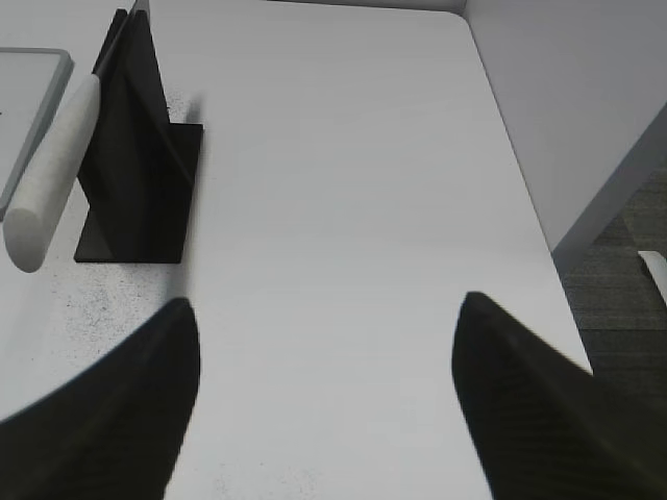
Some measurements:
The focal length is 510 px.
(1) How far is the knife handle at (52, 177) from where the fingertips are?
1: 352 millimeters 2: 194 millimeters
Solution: 2
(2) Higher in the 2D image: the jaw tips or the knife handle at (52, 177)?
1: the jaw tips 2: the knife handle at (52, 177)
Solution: 2
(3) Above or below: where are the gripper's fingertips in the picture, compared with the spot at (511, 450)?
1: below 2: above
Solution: 2
